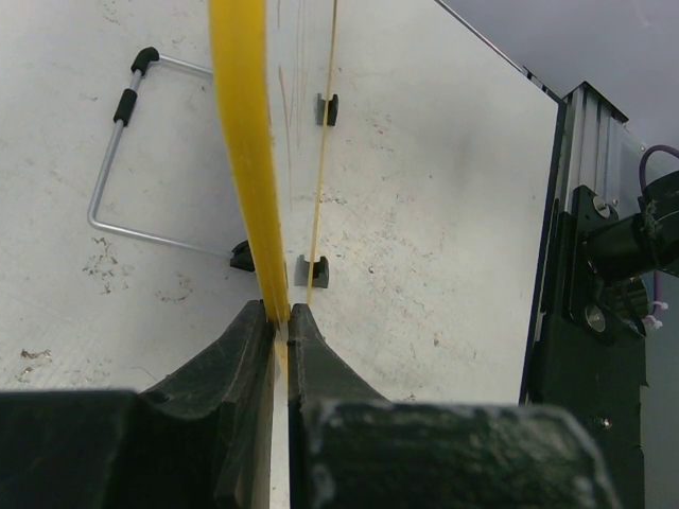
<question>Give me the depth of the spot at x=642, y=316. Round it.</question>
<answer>55 cm from the camera.</answer>
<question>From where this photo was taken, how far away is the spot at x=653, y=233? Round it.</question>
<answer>It's roughly 46 cm from the lens.</answer>
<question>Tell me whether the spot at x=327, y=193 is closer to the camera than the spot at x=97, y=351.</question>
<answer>Nope</answer>
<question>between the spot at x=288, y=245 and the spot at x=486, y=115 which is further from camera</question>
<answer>That's the spot at x=486, y=115.</answer>
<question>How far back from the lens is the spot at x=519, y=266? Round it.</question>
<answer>Close to 49 cm.</answer>
